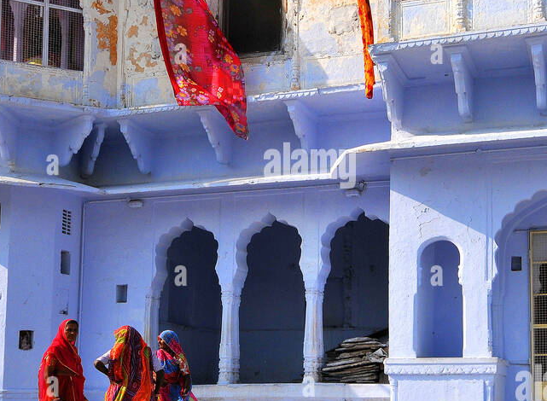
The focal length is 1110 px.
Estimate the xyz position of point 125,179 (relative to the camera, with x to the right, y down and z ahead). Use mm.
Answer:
(-1983, -281, 15051)

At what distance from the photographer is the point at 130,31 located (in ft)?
48.5

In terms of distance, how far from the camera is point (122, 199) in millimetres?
14847

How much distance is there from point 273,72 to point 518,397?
16.1 ft

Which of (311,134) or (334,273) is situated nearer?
(311,134)

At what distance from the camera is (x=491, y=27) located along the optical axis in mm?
11697

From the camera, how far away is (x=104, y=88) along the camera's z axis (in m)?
14.6

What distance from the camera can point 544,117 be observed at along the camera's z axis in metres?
12.0

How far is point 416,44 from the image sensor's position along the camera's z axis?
1178 cm

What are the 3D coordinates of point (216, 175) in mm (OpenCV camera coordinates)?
(-740, -327, 14487)

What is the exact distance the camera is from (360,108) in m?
13.6

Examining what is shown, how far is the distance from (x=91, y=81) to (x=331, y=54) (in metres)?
3.23

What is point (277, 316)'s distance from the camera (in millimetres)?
16781

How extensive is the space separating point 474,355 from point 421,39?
339cm

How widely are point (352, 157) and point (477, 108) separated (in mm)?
1505

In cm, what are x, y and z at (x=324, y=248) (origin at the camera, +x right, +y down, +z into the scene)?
(64, 60, 1377)

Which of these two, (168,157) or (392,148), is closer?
(392,148)

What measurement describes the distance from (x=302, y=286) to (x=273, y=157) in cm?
322

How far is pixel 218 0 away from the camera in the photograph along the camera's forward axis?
14346 mm

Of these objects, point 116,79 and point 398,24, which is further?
point 116,79

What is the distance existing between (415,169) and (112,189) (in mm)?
4358
